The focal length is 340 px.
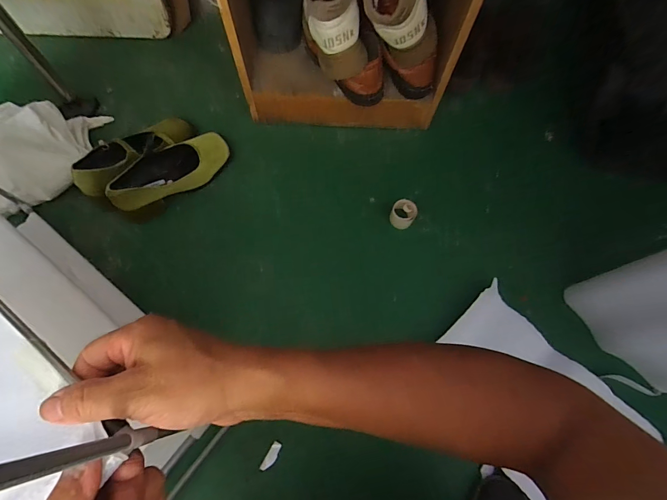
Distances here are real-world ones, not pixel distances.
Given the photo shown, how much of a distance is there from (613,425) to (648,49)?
23.22 inches

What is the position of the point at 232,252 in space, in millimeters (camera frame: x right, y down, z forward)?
(-196, 6, 665)

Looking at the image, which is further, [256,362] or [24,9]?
[24,9]

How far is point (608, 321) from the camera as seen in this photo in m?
0.775

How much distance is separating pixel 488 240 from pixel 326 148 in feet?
1.273

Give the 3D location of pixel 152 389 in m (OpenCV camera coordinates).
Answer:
(-0.111, 0.086, 0.210)

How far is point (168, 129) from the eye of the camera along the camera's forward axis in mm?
692

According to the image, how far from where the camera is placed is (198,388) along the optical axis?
0.217 m

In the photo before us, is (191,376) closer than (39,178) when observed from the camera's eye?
Yes

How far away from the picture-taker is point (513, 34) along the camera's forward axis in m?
0.720

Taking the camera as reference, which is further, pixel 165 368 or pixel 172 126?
pixel 172 126

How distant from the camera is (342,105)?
2.254 feet

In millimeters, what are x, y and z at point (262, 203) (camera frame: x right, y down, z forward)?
(-141, -92, 677)

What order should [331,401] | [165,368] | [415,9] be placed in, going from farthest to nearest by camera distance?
[415,9], [331,401], [165,368]

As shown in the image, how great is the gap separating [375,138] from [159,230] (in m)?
0.497

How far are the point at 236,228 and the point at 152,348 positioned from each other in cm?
46.9

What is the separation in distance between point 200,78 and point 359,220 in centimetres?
48.4

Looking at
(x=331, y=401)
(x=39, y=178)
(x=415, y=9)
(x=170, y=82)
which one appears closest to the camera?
(x=331, y=401)

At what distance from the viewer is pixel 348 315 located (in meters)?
0.680

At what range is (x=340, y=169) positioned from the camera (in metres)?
0.732

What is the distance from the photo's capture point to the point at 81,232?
2.173 ft

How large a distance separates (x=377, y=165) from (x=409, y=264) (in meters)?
0.225

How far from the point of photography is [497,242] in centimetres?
67.5
